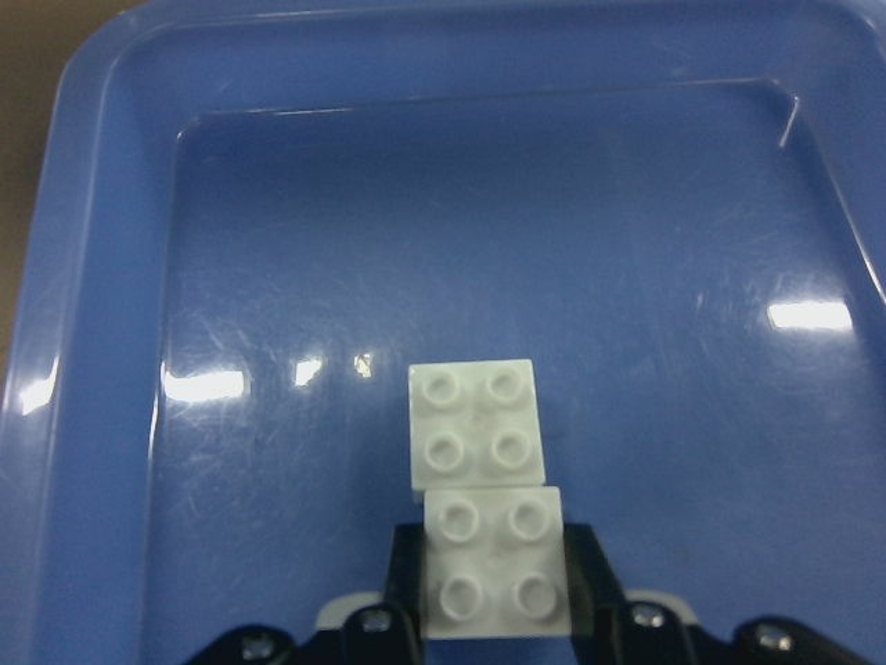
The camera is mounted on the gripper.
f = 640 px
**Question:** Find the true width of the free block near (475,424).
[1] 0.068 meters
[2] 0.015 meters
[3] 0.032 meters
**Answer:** [3]

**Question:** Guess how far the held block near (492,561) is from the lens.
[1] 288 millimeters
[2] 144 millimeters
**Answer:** [2]

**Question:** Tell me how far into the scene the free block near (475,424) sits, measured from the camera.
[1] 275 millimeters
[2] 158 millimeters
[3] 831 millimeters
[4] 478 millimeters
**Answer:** [2]

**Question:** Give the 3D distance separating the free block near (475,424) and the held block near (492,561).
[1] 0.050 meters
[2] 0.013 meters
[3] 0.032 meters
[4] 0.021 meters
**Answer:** [3]

